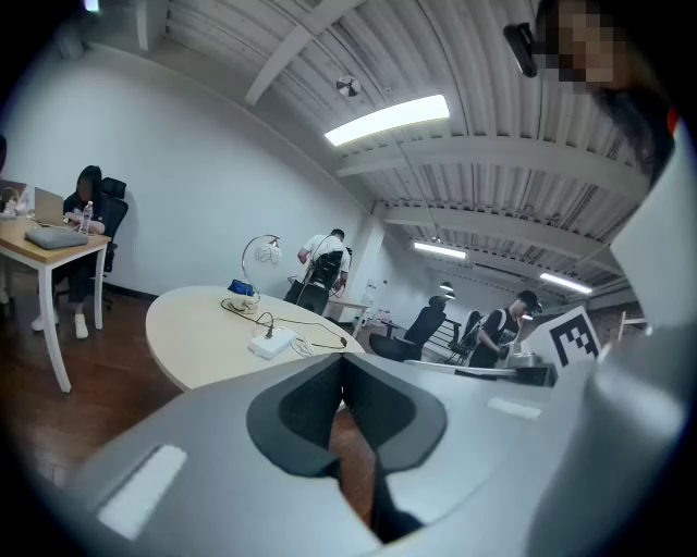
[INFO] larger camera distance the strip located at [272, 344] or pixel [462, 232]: Pixel [462, 232].
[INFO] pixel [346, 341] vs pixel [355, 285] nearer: Pixel [346, 341].
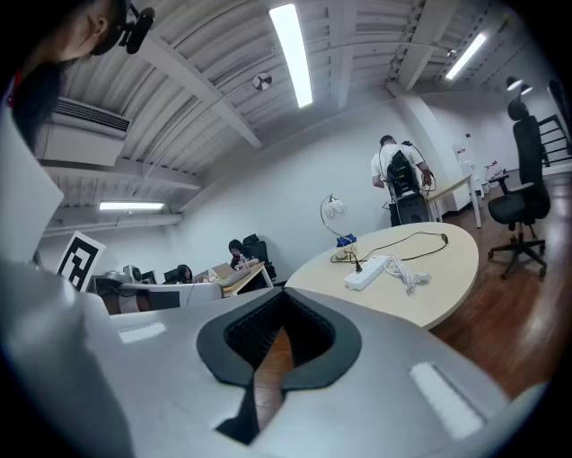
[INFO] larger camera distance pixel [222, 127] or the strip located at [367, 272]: Pixel [222, 127].
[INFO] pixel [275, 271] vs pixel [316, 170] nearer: Pixel [316, 170].
